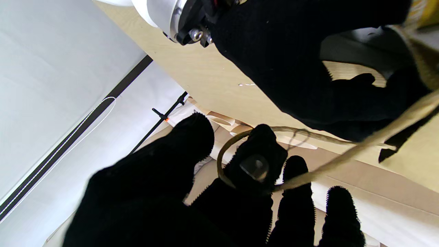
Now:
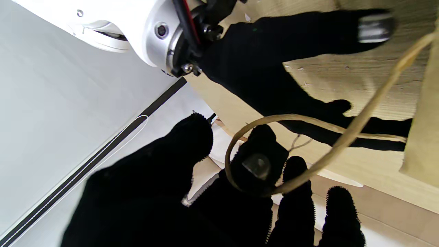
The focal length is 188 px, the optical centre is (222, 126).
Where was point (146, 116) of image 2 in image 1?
[113, 98]
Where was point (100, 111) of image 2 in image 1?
[61, 95]
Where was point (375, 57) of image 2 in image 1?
hidden
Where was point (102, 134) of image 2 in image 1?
[67, 119]
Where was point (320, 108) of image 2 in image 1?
moved
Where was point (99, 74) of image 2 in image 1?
[53, 55]
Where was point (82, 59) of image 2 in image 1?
[30, 39]
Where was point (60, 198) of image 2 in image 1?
[32, 187]
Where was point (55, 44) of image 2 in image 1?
out of view
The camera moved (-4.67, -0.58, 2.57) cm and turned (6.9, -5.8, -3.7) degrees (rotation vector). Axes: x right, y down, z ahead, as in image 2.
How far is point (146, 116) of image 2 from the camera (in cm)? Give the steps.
Same point in image 1: (113, 98)
Lens distortion: small
With the camera's turn undone = (113, 98) rotated by (-6.9, 5.8, 3.7) degrees = (139, 116)
Disparity in x = 139 - 146 = -7 px, too small to triangulate
Depth by eye ≈ 97.9 cm
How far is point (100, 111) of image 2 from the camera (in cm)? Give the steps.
Same point in image 1: (61, 95)
Lens distortion: small
With the camera's turn undone = (61, 95) rotated by (-6.9, 5.8, 3.7) degrees = (95, 111)
Disparity in x = 95 - 100 = -5 px, too small to triangulate
Depth by eye ≈ 83.4 cm
